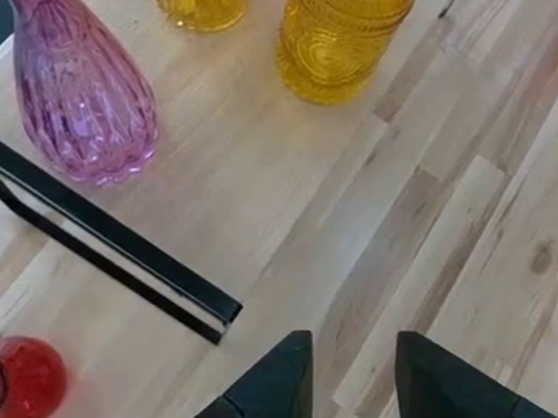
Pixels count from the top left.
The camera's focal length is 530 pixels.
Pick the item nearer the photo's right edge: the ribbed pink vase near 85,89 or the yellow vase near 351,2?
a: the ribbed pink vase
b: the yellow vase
b
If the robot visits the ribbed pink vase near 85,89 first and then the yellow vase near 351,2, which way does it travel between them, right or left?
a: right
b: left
a
